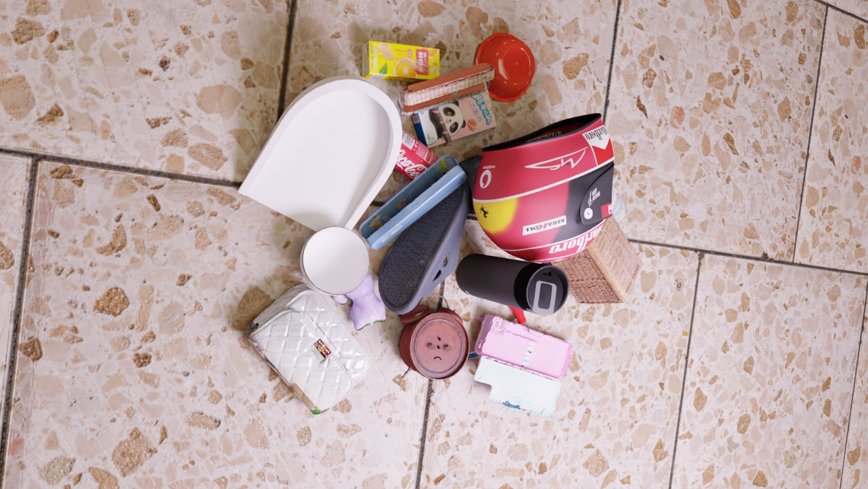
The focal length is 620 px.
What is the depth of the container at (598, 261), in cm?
123.8
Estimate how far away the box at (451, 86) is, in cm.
109.6
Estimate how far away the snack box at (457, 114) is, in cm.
114.0
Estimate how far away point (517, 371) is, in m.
1.21
